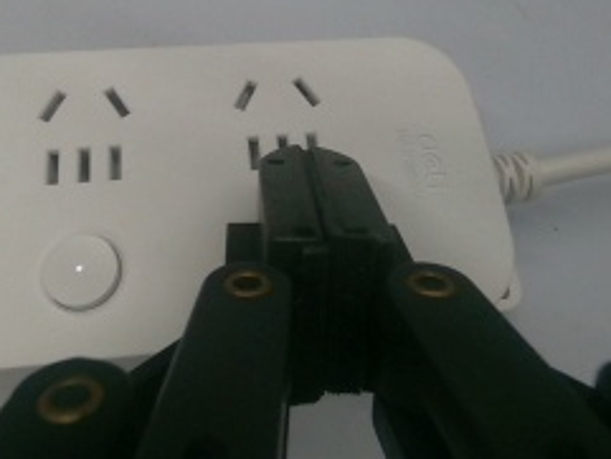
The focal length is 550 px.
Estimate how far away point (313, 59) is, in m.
0.130
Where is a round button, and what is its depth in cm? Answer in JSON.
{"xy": [79, 267], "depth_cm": 10.5}
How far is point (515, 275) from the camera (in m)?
0.135
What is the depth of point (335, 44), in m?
0.132
